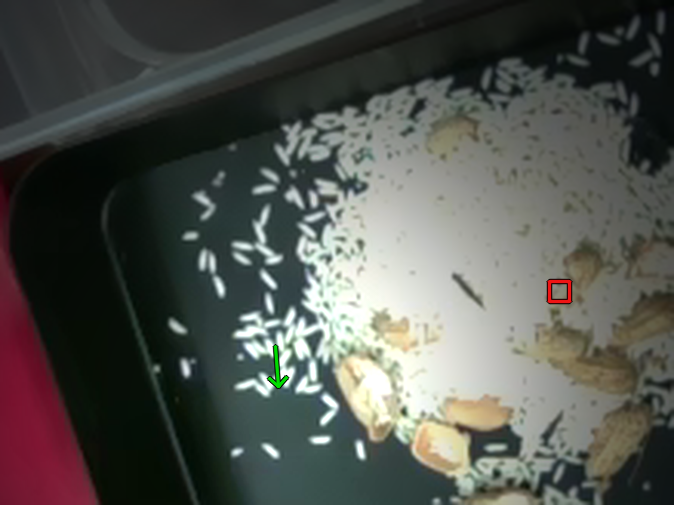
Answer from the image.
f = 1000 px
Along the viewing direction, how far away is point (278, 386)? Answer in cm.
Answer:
30.3 cm
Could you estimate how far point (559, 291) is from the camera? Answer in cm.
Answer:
27.7 cm
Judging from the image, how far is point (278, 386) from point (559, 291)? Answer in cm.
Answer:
8.9 cm
